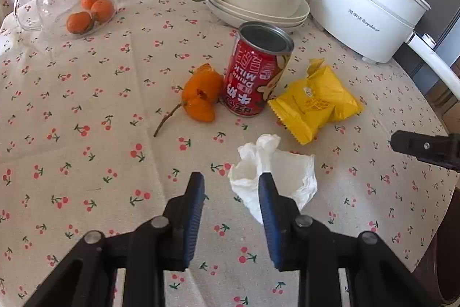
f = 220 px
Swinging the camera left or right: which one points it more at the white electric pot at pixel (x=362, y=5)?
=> right
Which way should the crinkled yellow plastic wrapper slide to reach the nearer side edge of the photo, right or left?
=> right
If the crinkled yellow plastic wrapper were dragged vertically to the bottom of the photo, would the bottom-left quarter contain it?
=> no
